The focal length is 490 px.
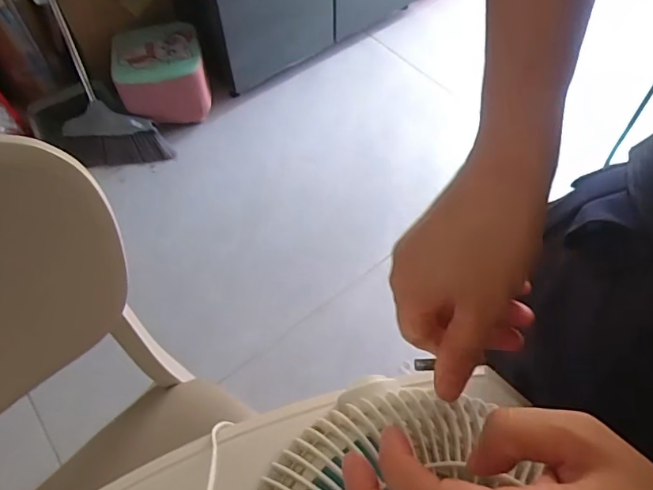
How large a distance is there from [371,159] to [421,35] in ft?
1.946

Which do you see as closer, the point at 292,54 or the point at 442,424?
the point at 442,424

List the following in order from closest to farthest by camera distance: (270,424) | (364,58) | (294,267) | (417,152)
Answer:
(270,424)
(294,267)
(417,152)
(364,58)

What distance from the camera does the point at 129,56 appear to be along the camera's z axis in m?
1.424

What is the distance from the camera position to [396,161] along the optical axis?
1.463 meters

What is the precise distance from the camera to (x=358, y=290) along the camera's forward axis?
1.222m

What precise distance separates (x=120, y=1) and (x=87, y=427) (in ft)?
3.923

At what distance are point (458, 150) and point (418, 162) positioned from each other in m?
0.144

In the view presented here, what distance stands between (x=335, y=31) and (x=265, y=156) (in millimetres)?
541

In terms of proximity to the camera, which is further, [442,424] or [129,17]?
[129,17]

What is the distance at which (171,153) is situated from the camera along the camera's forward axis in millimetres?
1495

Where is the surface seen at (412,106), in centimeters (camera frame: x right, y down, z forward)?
(27.9, -45.1, 160.1)

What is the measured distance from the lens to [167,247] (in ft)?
4.265

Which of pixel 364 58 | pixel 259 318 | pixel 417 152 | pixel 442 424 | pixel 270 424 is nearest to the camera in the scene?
pixel 442 424

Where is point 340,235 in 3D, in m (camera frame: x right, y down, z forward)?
(0.039, -0.026, 1.382)

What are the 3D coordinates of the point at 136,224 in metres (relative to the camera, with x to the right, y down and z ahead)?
(-0.522, -0.057, 1.351)

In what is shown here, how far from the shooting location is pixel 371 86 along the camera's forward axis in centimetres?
160.7

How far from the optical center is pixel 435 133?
1539 millimetres

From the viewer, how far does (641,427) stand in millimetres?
251

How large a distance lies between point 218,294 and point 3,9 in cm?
99.2

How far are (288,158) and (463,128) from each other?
0.576m

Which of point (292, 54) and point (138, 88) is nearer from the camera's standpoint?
point (138, 88)

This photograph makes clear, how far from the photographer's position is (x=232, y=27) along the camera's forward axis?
144.9 cm
